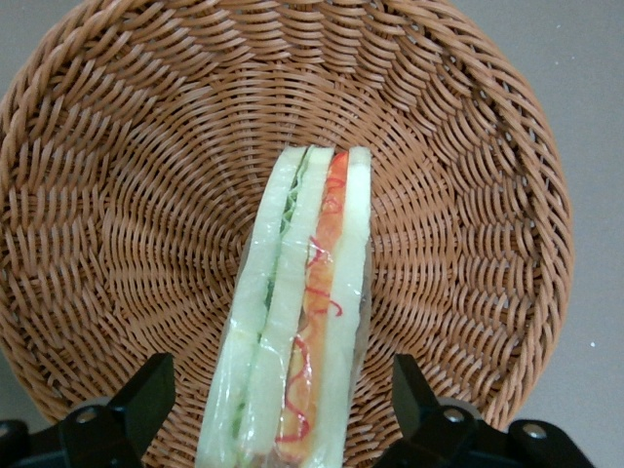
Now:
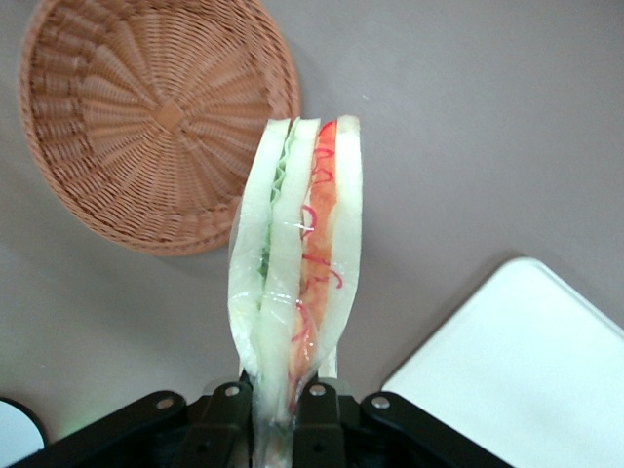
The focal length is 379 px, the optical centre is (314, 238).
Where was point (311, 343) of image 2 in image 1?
moved
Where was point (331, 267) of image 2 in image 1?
moved
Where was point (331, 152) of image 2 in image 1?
moved
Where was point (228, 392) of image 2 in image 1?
on the gripper
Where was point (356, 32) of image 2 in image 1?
out of view
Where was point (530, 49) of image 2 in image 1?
out of view
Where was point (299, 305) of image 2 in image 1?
moved
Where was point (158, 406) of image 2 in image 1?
on the gripper
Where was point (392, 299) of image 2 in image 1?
out of view
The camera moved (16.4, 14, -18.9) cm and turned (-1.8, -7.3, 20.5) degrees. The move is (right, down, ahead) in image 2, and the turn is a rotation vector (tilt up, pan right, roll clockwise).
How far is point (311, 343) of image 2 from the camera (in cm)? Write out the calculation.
Match in image 1: it moved, so can't triangulate
Depth ≈ 12.8 cm
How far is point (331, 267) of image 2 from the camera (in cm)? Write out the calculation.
Match in image 1: it moved, so can't triangulate
Depth ≈ 14.2 cm
